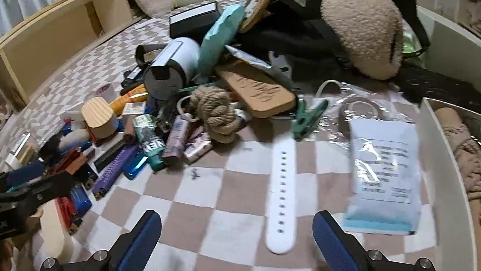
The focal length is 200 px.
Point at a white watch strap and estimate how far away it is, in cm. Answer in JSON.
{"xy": [282, 190], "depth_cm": 15.5}
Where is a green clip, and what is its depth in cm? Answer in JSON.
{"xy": [308, 119], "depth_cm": 18.3}
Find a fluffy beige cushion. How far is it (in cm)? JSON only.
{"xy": [365, 28], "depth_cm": 17.9}
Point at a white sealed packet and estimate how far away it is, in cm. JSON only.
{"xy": [384, 173], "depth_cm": 12.6}
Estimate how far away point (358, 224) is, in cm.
12.4
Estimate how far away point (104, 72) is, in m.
0.438
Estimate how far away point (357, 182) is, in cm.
13.4
